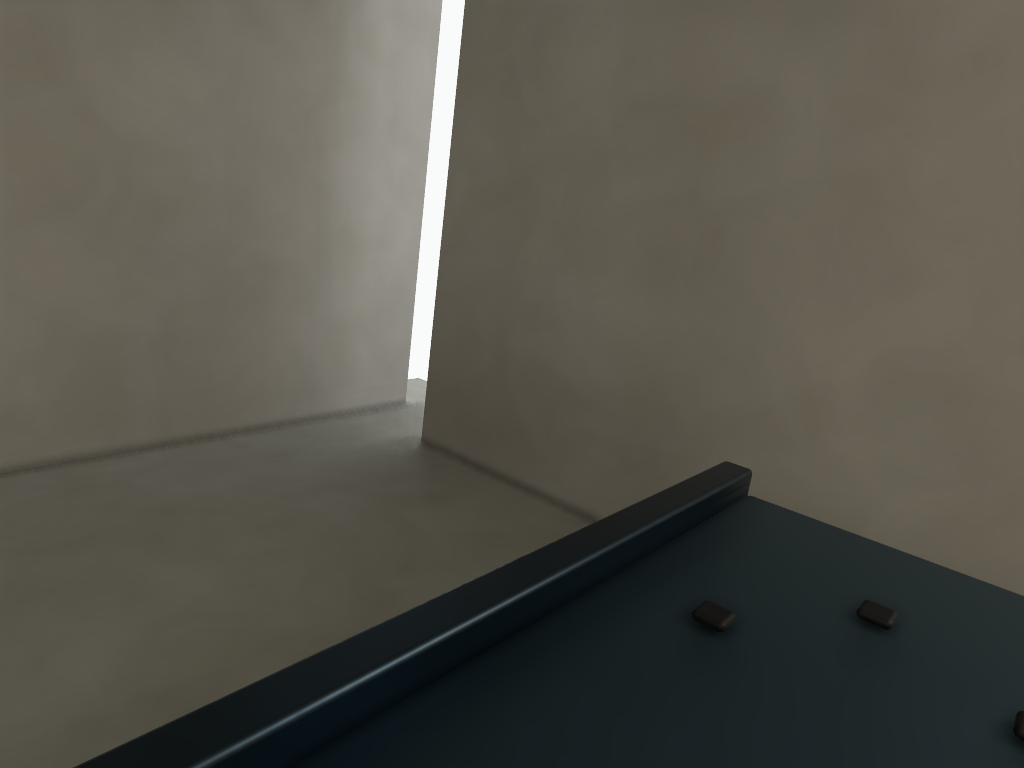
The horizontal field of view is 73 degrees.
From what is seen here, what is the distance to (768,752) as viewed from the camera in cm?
26.8

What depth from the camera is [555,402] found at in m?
2.49

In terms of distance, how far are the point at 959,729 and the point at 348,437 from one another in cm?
276.9

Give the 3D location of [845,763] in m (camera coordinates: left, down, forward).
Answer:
(-0.129, 0.147, 0.267)

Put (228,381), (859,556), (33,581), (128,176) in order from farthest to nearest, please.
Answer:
1. (228,381)
2. (128,176)
3. (33,581)
4. (859,556)

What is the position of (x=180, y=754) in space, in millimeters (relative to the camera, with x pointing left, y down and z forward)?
(100, 111, 208)

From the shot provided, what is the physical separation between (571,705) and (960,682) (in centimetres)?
19.6

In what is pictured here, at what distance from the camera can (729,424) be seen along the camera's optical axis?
2074mm

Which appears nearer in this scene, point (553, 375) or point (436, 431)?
point (553, 375)

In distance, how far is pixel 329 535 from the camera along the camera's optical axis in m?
2.09

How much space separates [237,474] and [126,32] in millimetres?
1461

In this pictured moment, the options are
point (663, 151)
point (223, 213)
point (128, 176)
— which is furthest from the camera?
point (223, 213)

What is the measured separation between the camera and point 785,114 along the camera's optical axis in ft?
6.14

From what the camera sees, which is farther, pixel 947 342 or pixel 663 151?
pixel 663 151

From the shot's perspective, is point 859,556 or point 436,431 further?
point 436,431

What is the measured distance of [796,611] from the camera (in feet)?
1.22

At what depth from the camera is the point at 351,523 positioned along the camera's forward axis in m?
2.18

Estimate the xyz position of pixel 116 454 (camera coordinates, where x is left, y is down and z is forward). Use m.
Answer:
(1.408, 0.251, 2.459)

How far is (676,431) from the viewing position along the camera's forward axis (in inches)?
86.24

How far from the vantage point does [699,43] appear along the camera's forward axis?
2004 mm

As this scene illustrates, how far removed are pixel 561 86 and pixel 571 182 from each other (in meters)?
0.32

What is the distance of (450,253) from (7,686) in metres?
1.93

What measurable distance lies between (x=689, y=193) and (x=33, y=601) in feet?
6.65
